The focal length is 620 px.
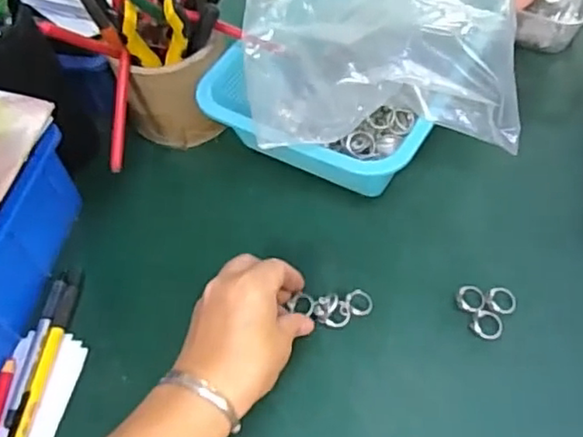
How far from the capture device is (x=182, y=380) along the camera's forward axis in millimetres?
371

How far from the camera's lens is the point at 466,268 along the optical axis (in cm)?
46.6

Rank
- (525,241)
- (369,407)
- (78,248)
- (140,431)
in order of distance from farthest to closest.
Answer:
(78,248)
(525,241)
(369,407)
(140,431)

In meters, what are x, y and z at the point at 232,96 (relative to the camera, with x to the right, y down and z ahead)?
(-0.047, -0.101, 0.517)

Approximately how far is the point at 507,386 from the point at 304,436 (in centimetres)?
14.1

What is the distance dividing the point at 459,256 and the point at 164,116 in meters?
0.278

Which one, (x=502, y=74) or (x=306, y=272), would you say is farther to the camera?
(x=306, y=272)

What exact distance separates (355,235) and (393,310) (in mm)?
71

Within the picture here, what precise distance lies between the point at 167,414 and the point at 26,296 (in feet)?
0.622

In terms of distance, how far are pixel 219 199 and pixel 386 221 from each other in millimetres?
150

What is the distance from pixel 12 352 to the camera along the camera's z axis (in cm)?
47.4

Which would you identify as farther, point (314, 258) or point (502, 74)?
point (314, 258)

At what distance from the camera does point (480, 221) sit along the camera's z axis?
1.591 ft

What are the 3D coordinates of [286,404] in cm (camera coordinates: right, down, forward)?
(-0.2, 12.4, 42.4)

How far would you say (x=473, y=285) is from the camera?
17.98 inches

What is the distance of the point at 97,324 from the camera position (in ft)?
1.593

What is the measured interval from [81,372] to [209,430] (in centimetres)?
15.0

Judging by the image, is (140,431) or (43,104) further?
(43,104)

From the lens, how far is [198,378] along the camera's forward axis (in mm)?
372

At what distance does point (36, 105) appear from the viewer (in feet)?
1.480

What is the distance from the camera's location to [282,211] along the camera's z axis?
1.734ft

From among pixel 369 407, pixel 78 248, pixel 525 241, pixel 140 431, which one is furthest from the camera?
pixel 78 248

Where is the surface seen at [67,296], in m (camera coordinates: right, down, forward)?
(-0.169, 0.059, 0.496)
